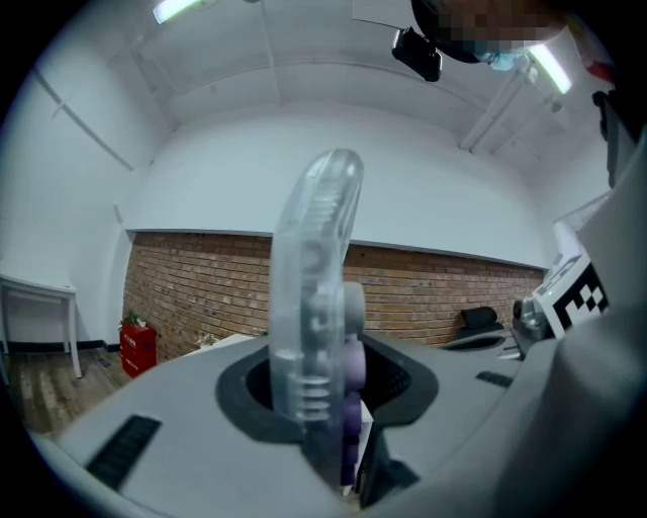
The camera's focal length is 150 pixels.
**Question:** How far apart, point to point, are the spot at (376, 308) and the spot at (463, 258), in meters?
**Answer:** 0.897 meters

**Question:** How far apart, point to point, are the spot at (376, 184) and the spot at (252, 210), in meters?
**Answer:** 0.869 meters

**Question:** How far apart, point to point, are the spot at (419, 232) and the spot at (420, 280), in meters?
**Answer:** 0.345 meters

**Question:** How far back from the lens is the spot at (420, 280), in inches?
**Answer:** 38.3 inches

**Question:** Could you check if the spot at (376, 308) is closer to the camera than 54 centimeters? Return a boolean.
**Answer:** false

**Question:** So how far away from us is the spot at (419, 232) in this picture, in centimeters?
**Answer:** 90.7 centimeters

